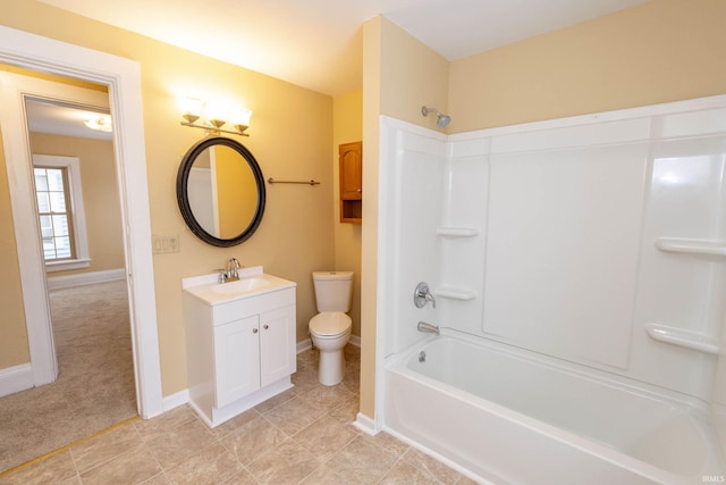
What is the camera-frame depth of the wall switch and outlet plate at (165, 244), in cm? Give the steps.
Edges: (152, 244), (179, 244)
Physical size parallel to the image plane ~ 18.3 cm
Size in pixels = 179 - 152 = 27 px
Focal length ~ 320 px
Depth = focal length * physical size / size in pixels = 320 * 18.3 / 27 = 216.9 cm
